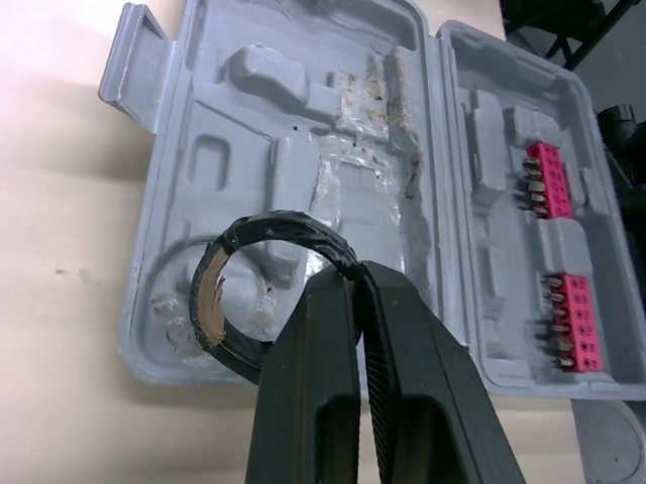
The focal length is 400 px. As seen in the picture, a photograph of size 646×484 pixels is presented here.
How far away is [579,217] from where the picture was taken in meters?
0.227

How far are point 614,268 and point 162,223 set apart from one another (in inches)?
9.22

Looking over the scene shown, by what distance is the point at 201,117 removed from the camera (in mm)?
157

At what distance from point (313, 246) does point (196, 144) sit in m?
0.090

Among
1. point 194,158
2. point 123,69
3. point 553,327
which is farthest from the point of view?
point 553,327

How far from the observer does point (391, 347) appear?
0.066 m

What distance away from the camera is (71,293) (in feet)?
0.433

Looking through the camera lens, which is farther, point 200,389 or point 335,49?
point 335,49

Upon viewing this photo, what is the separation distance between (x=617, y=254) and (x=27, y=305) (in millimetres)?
277

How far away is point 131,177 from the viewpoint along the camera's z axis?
151mm

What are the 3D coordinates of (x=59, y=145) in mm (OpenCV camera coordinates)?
(-96, -37, 145)

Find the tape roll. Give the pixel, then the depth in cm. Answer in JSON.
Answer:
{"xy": [278, 225], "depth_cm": 8.6}

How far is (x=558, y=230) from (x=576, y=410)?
104 millimetres

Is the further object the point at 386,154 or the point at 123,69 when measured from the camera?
the point at 386,154

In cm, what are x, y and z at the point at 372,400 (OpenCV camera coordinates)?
(1.0, 3.0, 7.6)

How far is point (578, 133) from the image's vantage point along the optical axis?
25.0 centimetres

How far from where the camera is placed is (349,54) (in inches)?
7.94

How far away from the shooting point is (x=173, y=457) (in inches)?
5.12
